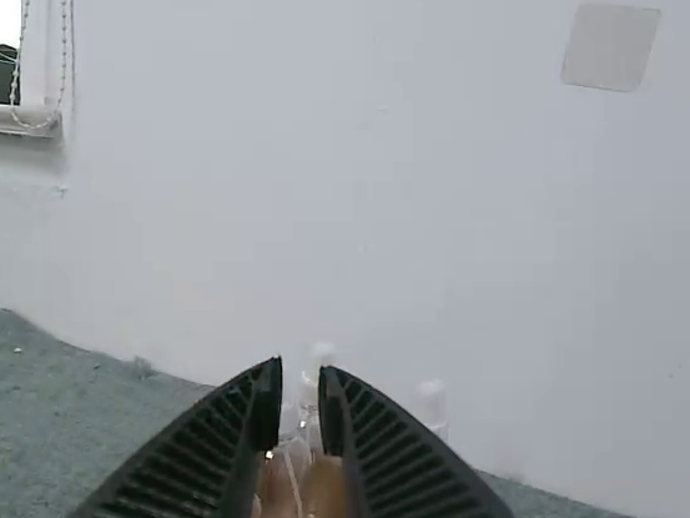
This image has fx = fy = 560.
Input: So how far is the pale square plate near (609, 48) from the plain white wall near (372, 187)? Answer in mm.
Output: 258 mm
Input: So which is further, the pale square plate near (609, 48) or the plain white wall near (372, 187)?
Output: the plain white wall
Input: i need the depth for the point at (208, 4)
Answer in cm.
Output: 65.9 cm
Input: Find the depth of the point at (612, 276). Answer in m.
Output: 0.536 m
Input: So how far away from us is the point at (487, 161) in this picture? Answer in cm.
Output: 56.2 cm
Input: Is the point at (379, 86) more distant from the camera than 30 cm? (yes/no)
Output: yes
